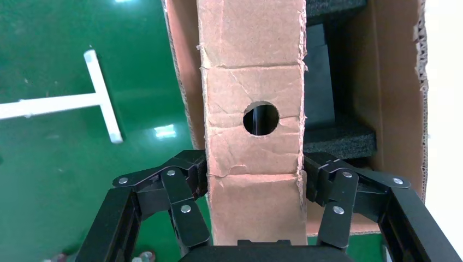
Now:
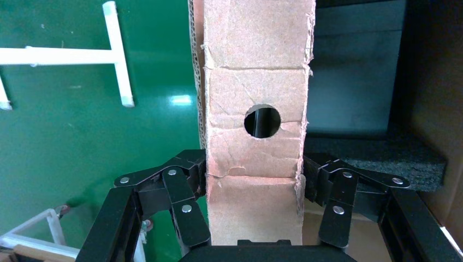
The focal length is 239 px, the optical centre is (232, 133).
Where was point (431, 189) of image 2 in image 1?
[366, 156]
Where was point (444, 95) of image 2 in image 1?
[362, 87]
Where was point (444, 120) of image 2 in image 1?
[366, 105]
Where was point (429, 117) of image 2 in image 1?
[359, 104]
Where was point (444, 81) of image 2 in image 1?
[360, 77]
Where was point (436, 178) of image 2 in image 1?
[368, 147]
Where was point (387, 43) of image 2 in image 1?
[317, 56]
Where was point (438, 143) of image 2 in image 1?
[366, 122]
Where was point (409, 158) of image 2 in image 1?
[348, 135]
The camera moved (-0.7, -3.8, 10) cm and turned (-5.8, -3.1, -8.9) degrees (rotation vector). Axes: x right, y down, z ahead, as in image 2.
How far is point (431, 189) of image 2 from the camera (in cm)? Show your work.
In image 1: (366, 156)
Lens distortion: small
Corrected for the turn = (366, 156) rotated by (5.8, 3.1, 8.9) degrees = (379, 154)
Parallax in x = 379 − 431 = -52 px
Pixels from centre = 379 − 232 = 147 px
Depth = (focal length × move right − pixels from centre × move ahead) ÷ parallax = (239 × (-0.7) − 147 × 10) ÷ (-52) = (-167.3 − 1470) ÷ (-52) = -1637.3 ÷ (-52) = 31.5 cm
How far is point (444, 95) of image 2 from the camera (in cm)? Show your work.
In image 1: (362, 87)
Lens distortion: small
Corrected for the turn = (362, 87) rotated by (5.8, 3.1, 8.9) degrees = (390, 83)
Parallax in x = 390 − 444 = -54 px
Pixels from centre = 390 − 232 = 158 px
Depth = (focal length × move right − pixels from centre × move ahead) ÷ parallax = (239 × (-0.7) − 158 × 10) ÷ (-54) = (-167.3 − 1580) ÷ (-54) = -1747.3 ÷ (-54) = 32.4 cm
